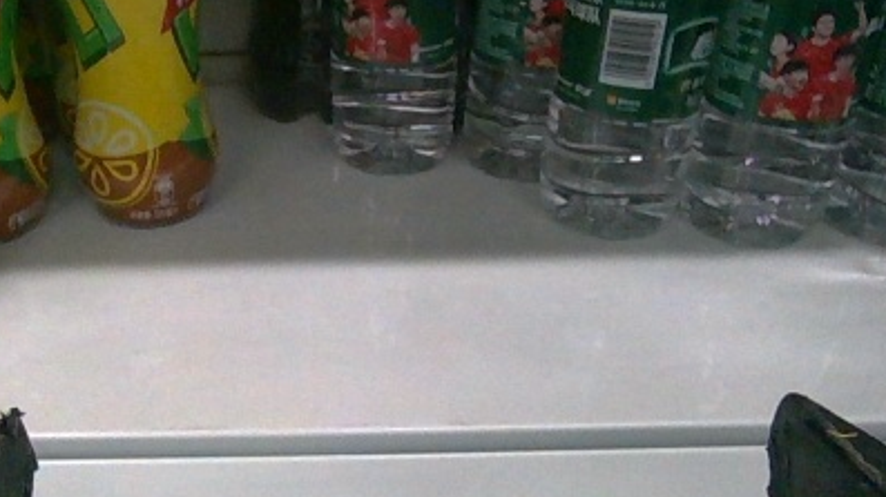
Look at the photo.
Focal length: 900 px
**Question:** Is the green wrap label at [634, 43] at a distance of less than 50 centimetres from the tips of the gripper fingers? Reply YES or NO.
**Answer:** YES

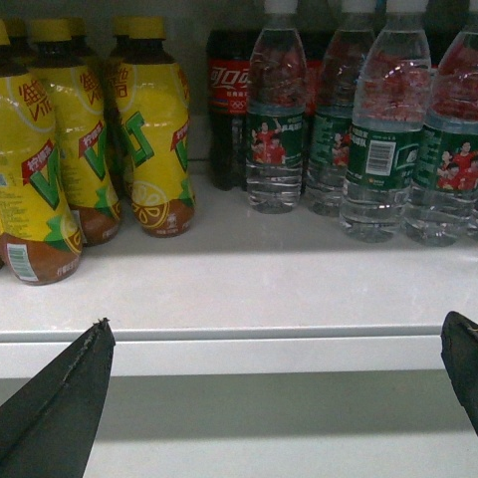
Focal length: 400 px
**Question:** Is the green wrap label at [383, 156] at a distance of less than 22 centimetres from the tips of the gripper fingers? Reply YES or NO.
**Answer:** NO

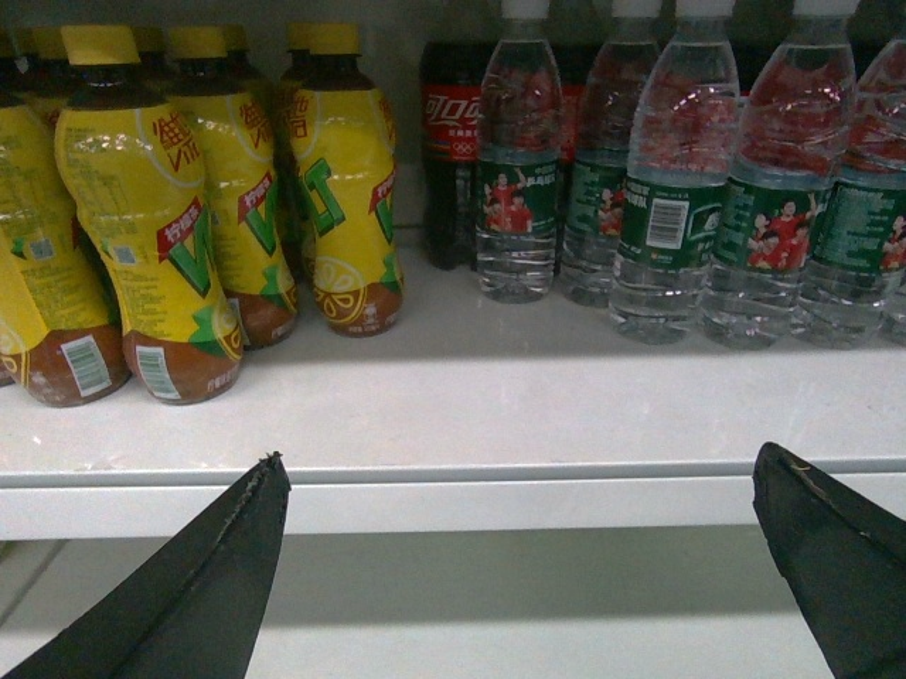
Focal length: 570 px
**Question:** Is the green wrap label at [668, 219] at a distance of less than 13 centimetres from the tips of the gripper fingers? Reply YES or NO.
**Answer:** NO

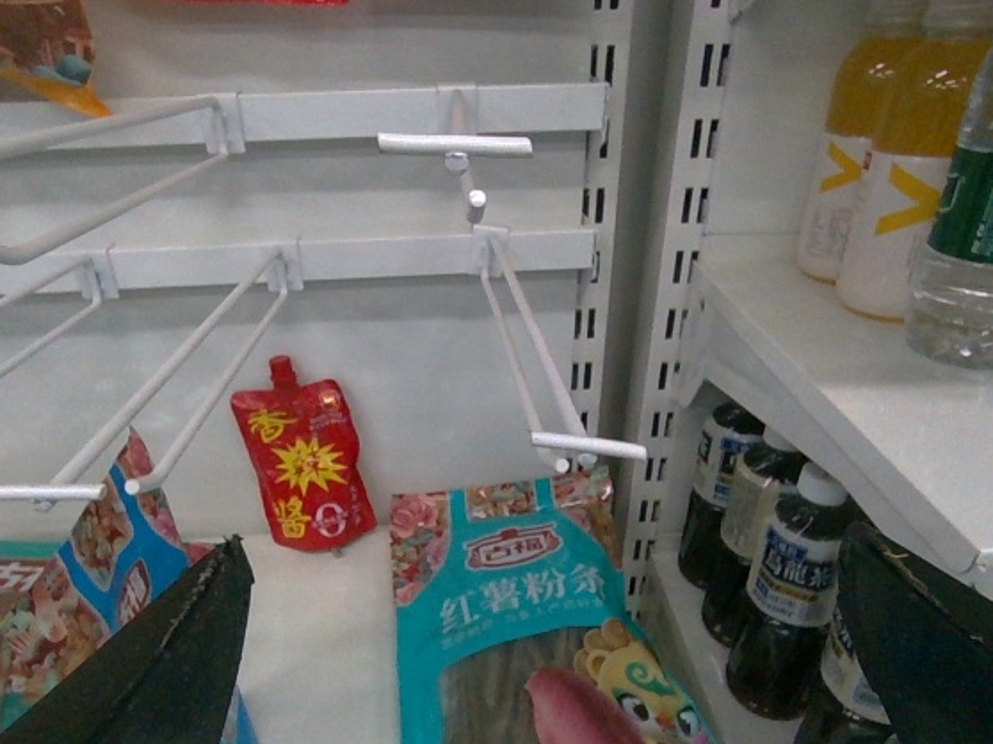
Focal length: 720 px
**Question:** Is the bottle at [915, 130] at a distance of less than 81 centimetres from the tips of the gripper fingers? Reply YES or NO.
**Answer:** YES

